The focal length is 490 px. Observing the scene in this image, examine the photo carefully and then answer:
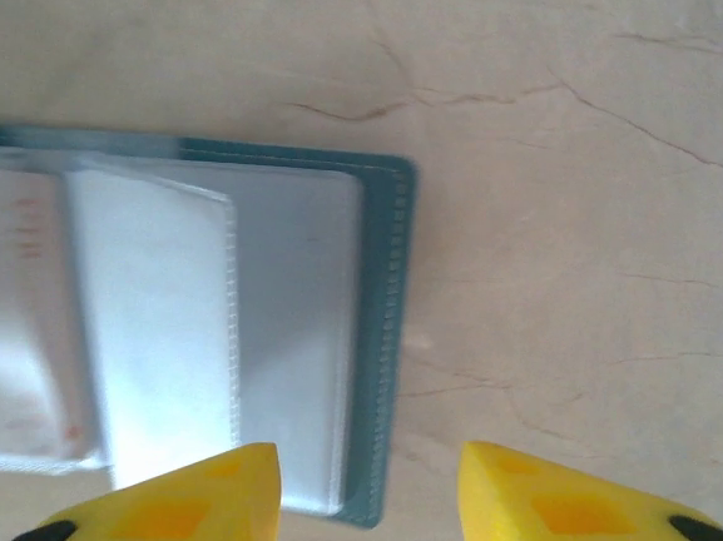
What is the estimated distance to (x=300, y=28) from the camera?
0.116 metres

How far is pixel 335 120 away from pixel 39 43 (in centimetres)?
7.1

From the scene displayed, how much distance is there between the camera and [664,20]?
11.7 centimetres

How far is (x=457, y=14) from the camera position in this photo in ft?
0.379

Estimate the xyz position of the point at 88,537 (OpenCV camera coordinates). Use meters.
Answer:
(-0.034, 0.033, 0.059)

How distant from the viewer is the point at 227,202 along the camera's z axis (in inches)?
4.60

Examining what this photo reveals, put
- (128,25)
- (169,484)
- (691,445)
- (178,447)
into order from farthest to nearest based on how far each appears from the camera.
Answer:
(691,445)
(178,447)
(128,25)
(169,484)

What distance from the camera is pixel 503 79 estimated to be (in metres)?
0.121

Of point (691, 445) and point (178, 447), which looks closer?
point (178, 447)

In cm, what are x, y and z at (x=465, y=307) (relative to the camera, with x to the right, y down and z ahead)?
(3.0, 1.1, 14.0)

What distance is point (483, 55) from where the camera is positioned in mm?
119

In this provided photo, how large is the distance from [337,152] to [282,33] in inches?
1.18

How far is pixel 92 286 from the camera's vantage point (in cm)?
12.6

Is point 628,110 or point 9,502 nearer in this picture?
point 628,110

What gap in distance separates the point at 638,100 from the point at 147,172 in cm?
12.1

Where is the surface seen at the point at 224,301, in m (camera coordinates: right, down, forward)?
(-0.034, 0.008, 0.124)

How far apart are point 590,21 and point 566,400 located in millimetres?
105

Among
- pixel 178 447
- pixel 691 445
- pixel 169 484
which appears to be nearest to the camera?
pixel 169 484

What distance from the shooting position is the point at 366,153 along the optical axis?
0.125 metres

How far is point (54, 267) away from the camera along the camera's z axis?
12.3cm

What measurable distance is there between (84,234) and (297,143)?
0.189 ft

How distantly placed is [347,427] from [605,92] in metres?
0.112

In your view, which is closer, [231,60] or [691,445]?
[231,60]
